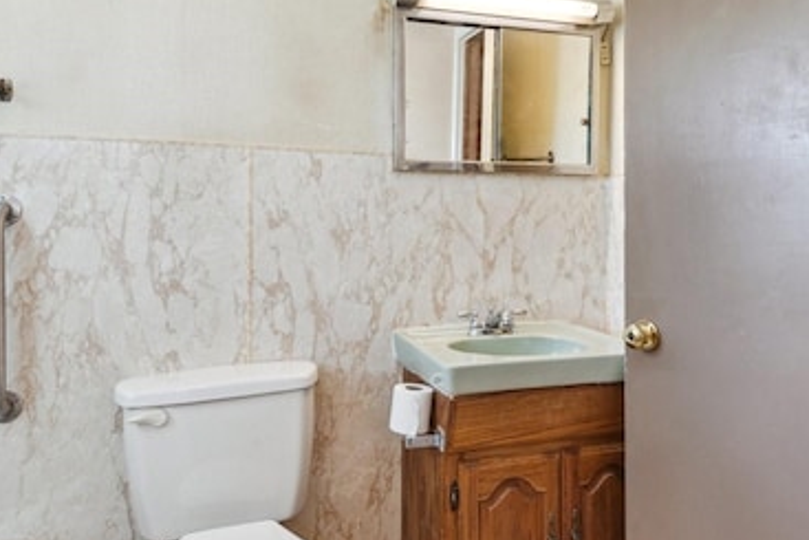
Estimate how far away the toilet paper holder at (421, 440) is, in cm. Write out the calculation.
Edges: (402, 438), (445, 440)
Real size: about 10.9 cm
Apparent size = sqrt((445 - 402)^2 + (440 - 438)^2) = 43 px
Focal length: about 610 px
Distance = focal length * real size / apparent size = 610 * 10.9 / 43 = 154.6 cm
